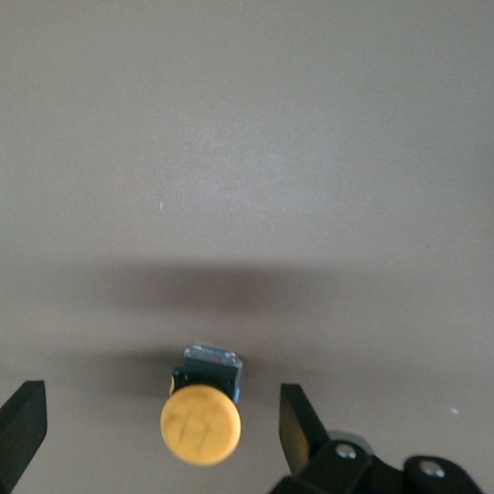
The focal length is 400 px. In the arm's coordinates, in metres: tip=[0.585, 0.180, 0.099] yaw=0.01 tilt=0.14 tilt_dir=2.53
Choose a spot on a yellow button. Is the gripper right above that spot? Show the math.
Yellow button: pixel (201, 421)
Going straight down, the gripper lands at: (193, 333)
Offset right in the image ≈ 0.012 m
Offset up in the image ≈ -0.025 m
Image right, in the arm's axes = (cos(yaw), sin(yaw)) = (cos(0.01), sin(0.01)) = (1.000, 0.010)
Image up, in the arm's axes = (-sin(yaw), cos(yaw)) = (-0.010, 1.000)
Move = offset right · image right + offset up · image up = 0.012 · (1.000, 0.010) + (-0.025) · (-0.010, 1.000) = (0.012, -0.025) m
Target = tip + move = (0.585, 0.180) + (0.012, -0.025) = (0.597, 0.155) m
Distance to move = √(0.012² + (-0.025)²) = 0.028 m
Lined up (within 0.02 m)? 0.028 ≥ 0.02, so no
